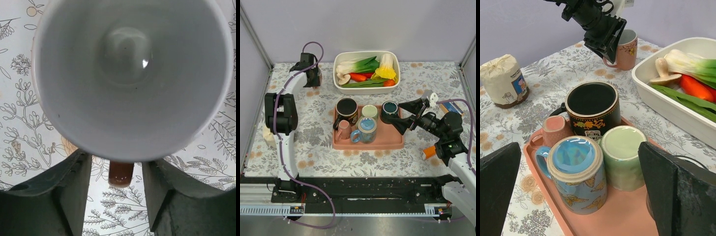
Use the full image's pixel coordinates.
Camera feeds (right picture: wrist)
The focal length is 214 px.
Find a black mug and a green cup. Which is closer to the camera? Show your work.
Black mug: pixel (592, 105), depth ≈ 38.8 cm
Green cup: pixel (621, 155), depth ≈ 33.0 cm
Depths: 33.0 < 38.8
Answer: green cup
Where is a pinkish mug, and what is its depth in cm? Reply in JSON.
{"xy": [626, 48], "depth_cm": 61.1}
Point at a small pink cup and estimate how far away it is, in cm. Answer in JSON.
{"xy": [555, 130], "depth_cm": 38.9}
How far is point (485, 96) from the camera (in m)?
0.699
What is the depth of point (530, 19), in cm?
77.1
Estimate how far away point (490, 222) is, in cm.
10.1
